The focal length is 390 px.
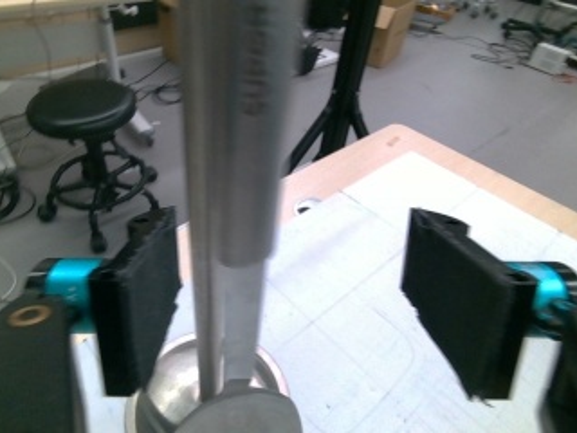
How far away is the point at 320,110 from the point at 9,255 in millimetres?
1677

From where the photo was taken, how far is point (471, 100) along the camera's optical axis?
267.5 cm

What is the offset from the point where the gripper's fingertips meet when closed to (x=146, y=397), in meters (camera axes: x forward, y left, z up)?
(0.223, 0.125, -0.154)

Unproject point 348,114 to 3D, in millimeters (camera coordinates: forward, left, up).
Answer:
(1595, -238, 408)

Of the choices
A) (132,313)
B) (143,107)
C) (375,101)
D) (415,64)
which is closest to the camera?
(132,313)

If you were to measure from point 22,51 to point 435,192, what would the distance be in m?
1.78

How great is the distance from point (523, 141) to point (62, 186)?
7.789ft

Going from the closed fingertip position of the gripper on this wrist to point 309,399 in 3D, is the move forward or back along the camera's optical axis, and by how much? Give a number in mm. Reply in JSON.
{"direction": "forward", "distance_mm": 255}

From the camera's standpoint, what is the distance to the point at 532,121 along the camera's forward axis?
8.289 ft

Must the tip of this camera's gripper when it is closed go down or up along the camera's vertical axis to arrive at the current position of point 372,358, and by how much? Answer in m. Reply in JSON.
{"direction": "down", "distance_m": 0.138}

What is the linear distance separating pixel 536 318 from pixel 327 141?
1.65 m

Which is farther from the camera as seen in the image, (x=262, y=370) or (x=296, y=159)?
(x=296, y=159)

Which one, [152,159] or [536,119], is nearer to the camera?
[152,159]

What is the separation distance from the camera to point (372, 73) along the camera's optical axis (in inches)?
112.19

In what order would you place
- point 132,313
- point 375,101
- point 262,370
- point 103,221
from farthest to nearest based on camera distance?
point 375,101 > point 103,221 > point 262,370 > point 132,313

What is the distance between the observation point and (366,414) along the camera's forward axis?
1.207ft

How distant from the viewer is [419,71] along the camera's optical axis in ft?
9.71

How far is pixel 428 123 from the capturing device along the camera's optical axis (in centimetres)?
236.4

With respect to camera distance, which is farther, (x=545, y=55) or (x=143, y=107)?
(x=545, y=55)

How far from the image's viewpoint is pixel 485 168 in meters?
0.74

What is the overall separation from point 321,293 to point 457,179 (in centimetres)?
35.8

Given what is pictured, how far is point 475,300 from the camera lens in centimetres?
8.0

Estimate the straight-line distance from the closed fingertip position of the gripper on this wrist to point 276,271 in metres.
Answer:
0.37

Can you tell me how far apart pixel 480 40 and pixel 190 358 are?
13.647 feet

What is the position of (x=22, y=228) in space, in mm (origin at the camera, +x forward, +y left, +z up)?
(1311, 948, -42)

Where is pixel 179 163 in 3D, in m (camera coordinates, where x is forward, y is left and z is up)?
(1.716, 0.490, 0.238)

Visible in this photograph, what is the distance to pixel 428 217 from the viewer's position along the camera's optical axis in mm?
99
